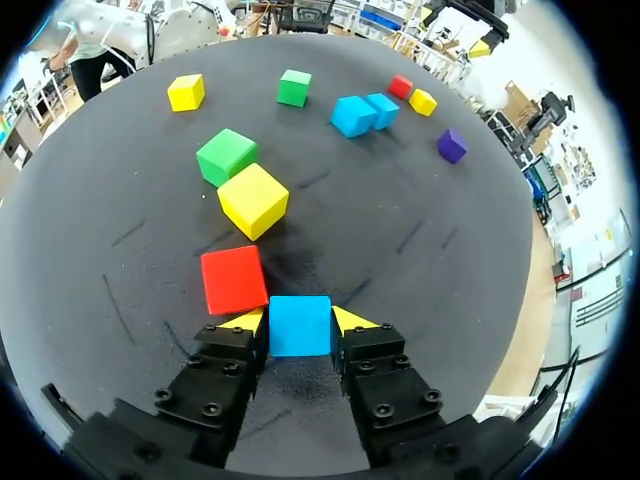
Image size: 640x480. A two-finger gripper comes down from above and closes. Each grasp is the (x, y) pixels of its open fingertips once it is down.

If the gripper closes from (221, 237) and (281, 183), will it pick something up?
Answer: Yes

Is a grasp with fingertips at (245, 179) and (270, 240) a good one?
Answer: No

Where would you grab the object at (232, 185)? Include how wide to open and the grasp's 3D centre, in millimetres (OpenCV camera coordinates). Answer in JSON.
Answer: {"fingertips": [[209, 230], [295, 190]], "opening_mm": 64, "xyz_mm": [-34, -16, 135]}

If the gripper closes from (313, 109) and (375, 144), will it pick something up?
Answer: Yes

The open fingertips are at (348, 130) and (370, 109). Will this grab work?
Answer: No

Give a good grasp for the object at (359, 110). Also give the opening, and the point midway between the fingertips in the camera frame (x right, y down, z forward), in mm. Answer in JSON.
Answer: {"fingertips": [[326, 105], [362, 144]], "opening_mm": 63, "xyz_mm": [36, -109, 187]}

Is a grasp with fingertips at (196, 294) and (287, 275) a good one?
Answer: Yes

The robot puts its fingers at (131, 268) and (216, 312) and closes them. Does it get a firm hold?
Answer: No

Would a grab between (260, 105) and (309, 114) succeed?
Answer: No

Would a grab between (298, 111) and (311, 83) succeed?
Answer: Yes

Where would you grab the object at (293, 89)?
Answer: [[271, 89], [316, 97]]

